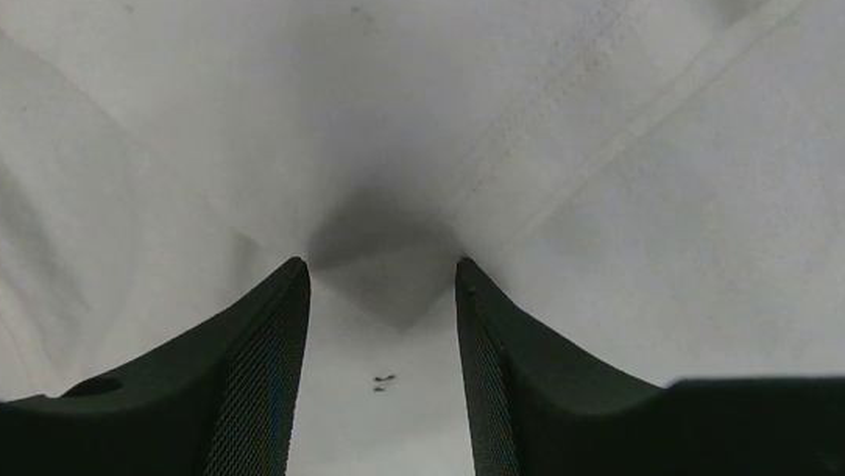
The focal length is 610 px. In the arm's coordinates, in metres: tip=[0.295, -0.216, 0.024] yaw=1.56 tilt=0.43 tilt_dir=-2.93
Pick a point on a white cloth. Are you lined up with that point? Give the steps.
White cloth: at (579, 52)
Going straight down, the gripper lands at: (382, 256)
Offset right in the picture ≈ 0.042 m
Offset up in the picture ≈ 0.053 m
Picture right, in the arm's axes = (cos(yaw), sin(yaw)) = (cos(1.56), sin(1.56)) = (0.011, 1.000)
Picture up, in the arm's axes = (-sin(yaw), cos(yaw)) = (-1.000, 0.011)
Move = offset right × picture right + offset up × picture up = 0.042 × (0.011, 1.000) + 0.053 × (-1.000, 0.011) = (-0.053, 0.043) m
Goal = tip + move = (0.295, -0.216) + (-0.053, 0.043) = (0.242, -0.173) m
Distance to move = √((-0.053)² + 0.043²) = 0.068 m
Lined up (within 0.02 m)? 0.068 ≥ 0.02, so no
